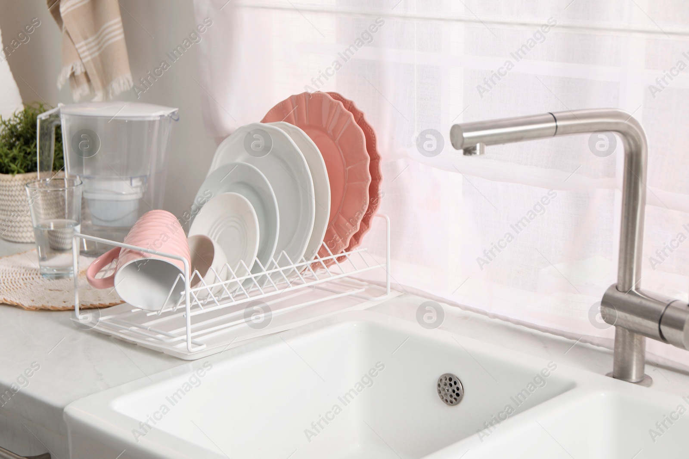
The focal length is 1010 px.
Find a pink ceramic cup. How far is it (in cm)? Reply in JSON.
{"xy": [147, 268], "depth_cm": 132.6}
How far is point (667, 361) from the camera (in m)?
1.23
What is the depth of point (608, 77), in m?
1.24
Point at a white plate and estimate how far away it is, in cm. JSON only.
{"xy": [281, 180], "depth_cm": 145.8}
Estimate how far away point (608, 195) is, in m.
1.27
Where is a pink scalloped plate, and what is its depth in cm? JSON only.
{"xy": [336, 157], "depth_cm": 145.7}
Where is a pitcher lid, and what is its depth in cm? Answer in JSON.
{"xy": [119, 109], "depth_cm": 161.7}
